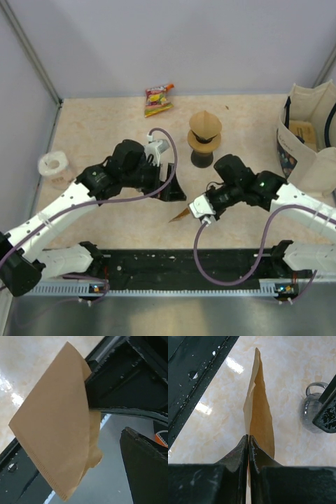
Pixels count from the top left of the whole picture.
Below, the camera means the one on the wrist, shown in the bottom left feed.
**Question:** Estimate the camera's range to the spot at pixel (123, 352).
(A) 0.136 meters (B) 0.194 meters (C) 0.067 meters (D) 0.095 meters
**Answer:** B

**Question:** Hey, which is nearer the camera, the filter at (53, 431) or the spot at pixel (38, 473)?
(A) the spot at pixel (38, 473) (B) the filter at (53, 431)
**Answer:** B

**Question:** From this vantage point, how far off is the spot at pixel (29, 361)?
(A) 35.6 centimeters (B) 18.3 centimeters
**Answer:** A

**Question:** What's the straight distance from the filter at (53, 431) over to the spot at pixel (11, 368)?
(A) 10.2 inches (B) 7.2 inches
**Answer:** B

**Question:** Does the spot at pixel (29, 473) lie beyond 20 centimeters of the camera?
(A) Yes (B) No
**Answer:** A

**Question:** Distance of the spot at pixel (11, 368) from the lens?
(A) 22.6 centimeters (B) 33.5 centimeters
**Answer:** B

